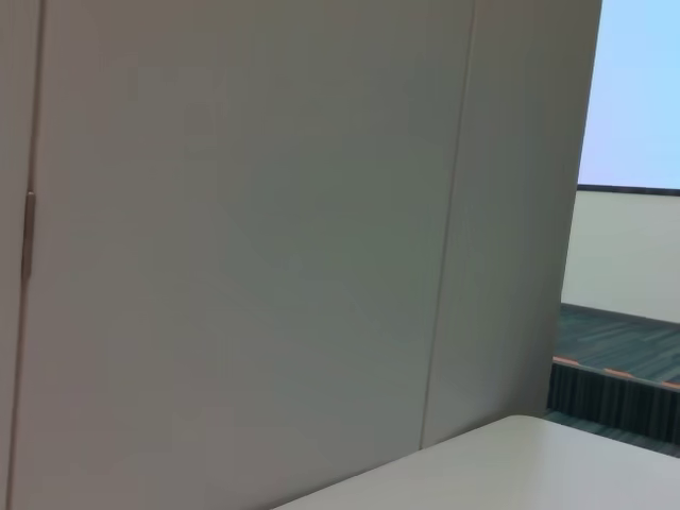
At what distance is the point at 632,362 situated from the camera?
10.971 feet

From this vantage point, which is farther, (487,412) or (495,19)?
(487,412)

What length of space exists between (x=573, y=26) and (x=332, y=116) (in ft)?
1.593

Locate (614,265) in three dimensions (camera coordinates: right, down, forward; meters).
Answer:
(1.968, 0.051, 4.564)

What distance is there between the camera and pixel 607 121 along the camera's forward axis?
4526mm

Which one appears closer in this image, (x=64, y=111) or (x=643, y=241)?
(x=64, y=111)

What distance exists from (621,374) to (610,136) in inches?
81.02

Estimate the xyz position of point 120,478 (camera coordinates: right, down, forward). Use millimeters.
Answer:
(-130, 136, 401)

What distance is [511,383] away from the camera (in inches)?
32.48

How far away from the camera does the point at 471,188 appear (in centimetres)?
67.0

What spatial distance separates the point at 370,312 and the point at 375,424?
0.355 feet

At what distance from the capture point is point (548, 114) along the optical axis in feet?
2.618

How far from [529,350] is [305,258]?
0.475 metres

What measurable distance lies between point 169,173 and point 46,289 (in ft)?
0.317

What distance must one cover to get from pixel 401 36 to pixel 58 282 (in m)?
0.341

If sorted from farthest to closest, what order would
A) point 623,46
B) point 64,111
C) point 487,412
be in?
point 623,46 → point 487,412 → point 64,111

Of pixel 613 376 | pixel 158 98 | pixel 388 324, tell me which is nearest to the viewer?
pixel 158 98

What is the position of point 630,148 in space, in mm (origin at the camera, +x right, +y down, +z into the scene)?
(2026, -748, 4451)

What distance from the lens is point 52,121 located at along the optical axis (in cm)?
33.6

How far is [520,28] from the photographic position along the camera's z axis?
707 mm

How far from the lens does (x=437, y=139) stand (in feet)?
1.983

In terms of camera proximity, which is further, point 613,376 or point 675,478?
point 613,376

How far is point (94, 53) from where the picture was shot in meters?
0.346
